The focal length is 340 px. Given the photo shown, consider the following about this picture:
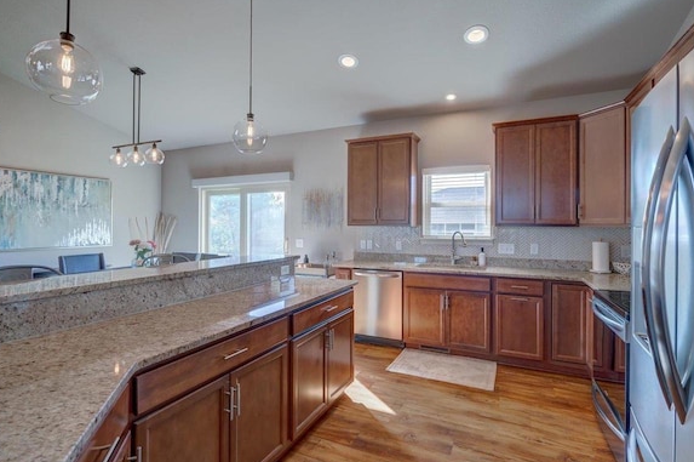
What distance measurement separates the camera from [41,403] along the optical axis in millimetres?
899

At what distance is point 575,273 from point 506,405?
154 cm

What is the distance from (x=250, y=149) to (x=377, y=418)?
2273 mm

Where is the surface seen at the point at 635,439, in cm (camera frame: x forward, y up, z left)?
(151, -92, -128)

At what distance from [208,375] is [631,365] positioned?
1938mm

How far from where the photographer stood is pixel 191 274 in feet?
6.69

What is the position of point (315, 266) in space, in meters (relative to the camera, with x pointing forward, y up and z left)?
(4.69, -0.48, 0.43)

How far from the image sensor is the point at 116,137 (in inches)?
216

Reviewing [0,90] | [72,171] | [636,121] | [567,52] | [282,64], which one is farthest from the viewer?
[72,171]

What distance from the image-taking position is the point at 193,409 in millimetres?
1388

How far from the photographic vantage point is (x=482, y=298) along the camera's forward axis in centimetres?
341

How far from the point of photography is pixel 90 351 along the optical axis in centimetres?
127

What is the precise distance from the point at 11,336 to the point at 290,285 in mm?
1506

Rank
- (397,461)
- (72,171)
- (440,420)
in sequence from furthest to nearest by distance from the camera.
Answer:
(72,171) > (440,420) > (397,461)

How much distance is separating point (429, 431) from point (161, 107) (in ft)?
16.0

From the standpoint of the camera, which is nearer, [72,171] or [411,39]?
[411,39]

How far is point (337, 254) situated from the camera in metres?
4.80

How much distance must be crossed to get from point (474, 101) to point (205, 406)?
3776 mm

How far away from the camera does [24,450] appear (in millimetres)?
701

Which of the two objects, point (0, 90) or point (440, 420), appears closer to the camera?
point (440, 420)

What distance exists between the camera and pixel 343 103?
4038 mm

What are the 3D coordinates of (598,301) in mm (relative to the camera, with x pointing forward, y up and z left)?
(2224, -461, -1665)

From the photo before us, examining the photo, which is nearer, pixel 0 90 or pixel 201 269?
pixel 201 269
